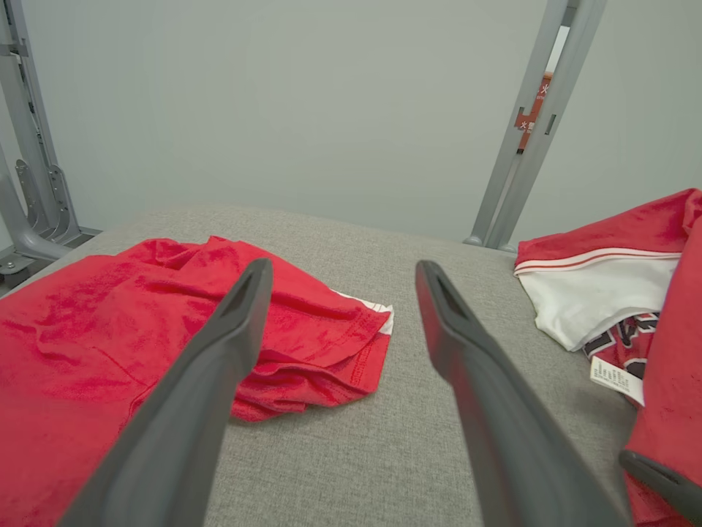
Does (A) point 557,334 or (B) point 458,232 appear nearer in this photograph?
(A) point 557,334

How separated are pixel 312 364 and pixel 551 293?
0.815ft

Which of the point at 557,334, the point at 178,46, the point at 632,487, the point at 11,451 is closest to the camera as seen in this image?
the point at 11,451

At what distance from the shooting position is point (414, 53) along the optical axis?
23.93 inches

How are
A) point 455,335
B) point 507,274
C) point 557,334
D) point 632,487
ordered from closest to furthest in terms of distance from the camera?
point 455,335, point 632,487, point 557,334, point 507,274

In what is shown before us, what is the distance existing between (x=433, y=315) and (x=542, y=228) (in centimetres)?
74.8

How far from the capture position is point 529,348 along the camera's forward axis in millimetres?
294

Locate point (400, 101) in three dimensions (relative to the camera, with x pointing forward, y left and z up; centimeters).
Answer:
(65.0, -9.0, 29.6)

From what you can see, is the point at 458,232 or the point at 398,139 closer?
the point at 398,139

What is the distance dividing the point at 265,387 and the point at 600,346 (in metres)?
0.26

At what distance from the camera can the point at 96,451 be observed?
150 millimetres

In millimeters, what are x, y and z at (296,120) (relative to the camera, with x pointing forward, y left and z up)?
(689, 106, 280)

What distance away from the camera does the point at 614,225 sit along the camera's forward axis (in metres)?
0.34

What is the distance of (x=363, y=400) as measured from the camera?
23.6 centimetres

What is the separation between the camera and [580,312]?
1.003 feet

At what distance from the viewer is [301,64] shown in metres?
0.64

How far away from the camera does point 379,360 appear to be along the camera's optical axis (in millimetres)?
261

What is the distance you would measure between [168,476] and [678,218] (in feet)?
1.35

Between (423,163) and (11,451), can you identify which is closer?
(11,451)

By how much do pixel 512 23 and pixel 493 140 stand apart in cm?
18.5

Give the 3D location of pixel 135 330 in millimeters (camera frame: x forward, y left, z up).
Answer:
(221, 137, -43)

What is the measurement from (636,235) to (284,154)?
59.4cm

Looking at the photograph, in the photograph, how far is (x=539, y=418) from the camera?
63 millimetres
